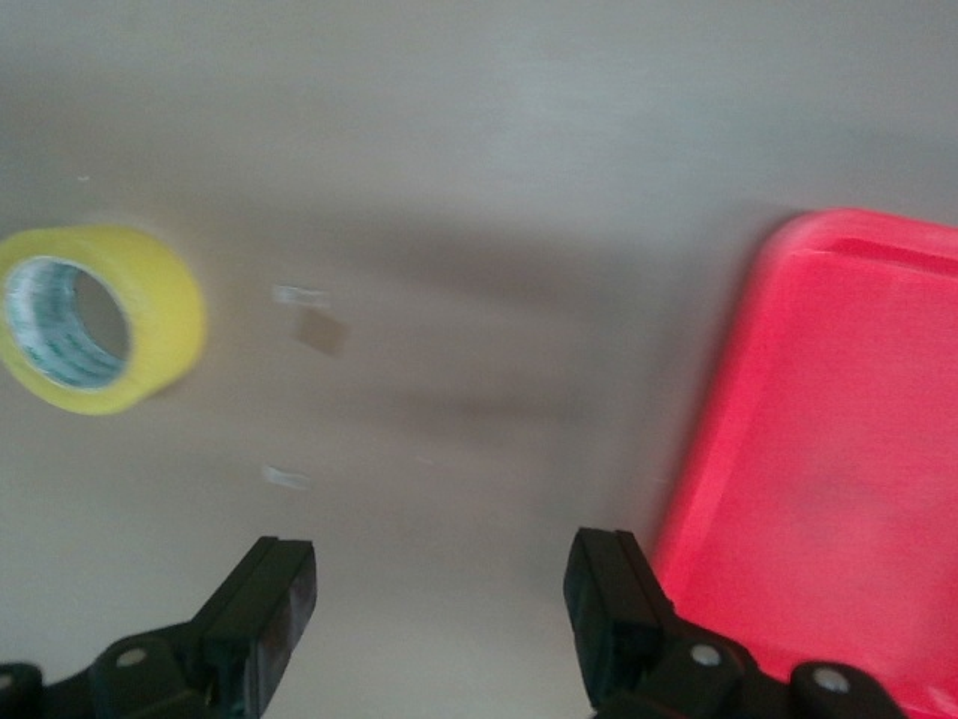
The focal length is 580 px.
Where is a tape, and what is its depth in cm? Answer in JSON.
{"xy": [51, 352], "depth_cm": 35.7}
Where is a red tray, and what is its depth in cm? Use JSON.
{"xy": [810, 542], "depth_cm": 37.0}
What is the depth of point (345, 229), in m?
0.35
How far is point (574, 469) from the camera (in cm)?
37.5
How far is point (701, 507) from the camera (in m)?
0.36
